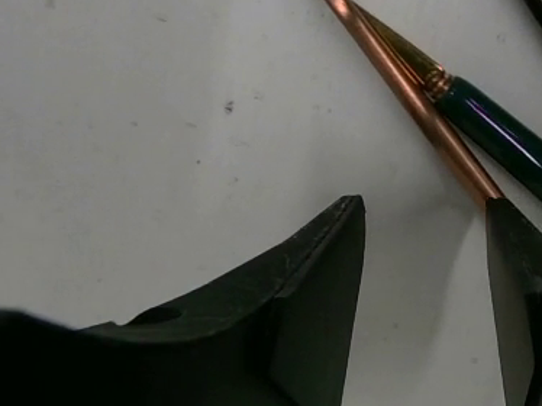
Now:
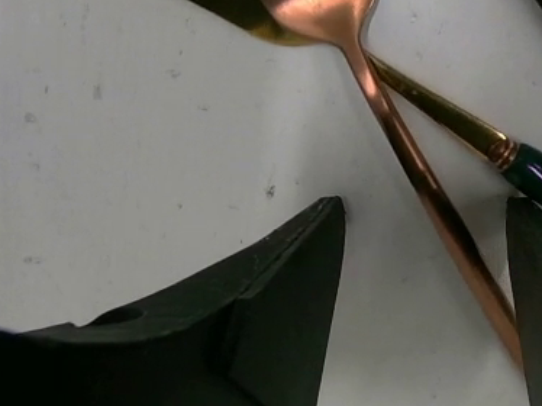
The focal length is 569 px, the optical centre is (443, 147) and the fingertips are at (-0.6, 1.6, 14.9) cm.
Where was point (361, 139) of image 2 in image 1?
[320, 52]
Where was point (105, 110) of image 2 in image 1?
[58, 20]
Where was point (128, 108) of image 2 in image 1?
[82, 18]
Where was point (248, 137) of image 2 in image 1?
[206, 49]
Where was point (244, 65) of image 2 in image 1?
out of view
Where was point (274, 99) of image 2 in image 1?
[233, 12]
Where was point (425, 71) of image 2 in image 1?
out of view
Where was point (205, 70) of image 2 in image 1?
out of view
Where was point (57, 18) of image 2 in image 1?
out of view
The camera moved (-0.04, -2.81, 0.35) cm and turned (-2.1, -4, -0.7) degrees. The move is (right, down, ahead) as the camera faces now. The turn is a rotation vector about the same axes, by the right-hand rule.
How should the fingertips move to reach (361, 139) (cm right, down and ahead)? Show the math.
Match in image 1: (320, 52)
Lens distortion: small
Without the rotation = (320, 52) rotated by (2.1, 4, 0.7) degrees = (362, 30)
Shift in y = 30 - 139 = -109 px
Pixels from centre = 30 - 147 = -117 px
Depth = (focal length * move down - pixels from centre * move ahead) / shift = (569 * (-2.81) - (-117) * 0.35) / (-109) = (-1598.89 - (-40.95)) / (-109) = -1557.94 / (-109) = 14.3 cm
Right of the camera = (x - centre x) * depth / focal length = (361 - 443) * 14.3 / 569 = -2.1 cm
Down from the camera = (y - centre y) * depth / focal length = (139 - 147) * 14.3 / 569 = -0.2 cm
Offset = (right, down, depth) - fingertips = (-2.1, -0.2, 14.3) - (-0.6, 1.6, 14.9) = (-1.5, -1.8, -0.6) cm
Would closing now pinch that exact spot? maybe
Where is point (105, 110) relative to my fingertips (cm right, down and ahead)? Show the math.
Match in image 1: (58, 20)
Lens distortion: small
Without the rotation = (58, 20) rotated by (2.1, 4, 0.7) degrees = (112, 0)
Shift in y = 0 - 110 = -110 px
Pixels from centre = 0 - 147 = -147 px
Depth = (focal length * move down - pixels from centre * move ahead) / shift = (569 * (-2.81) - (-147) * 0.35) / (-110) = (-1598.89 - (-51.45)) / (-110) = -1547.44 / (-110) = 14.1 cm
Right of the camera = (x - centre x) * depth / focal length = (105 - 443) * 14.1 / 569 = -8.4 cm
Down from the camera = (y - centre y) * depth / focal length = (110 - 147) * 14.1 / 569 = -0.9 cm
Offset = (right, down, depth) - fingertips = (-8.4, -0.9, 14.1) - (-0.6, 1.6, 14.9) = (-7.8, -2.5, -0.8) cm
Would closing now pinch that exact spot? no
